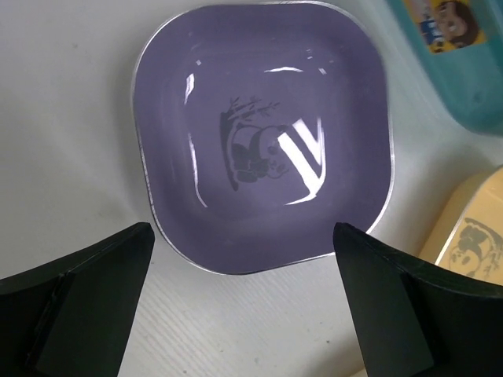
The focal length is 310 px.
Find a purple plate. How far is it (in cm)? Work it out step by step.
Position in the image: (261, 101)
Edge pixels: (142, 153), (387, 113)
Apparent span = √((387 - 142)² + (153 - 113)²) = 248 px
Real span ≈ 14.5 cm
Depth = focal length × real span / apparent span = 310 × 14.5 / 248 = 18.1 cm
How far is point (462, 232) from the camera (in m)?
0.246
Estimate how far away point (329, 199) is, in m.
0.218
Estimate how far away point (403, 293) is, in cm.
7.8
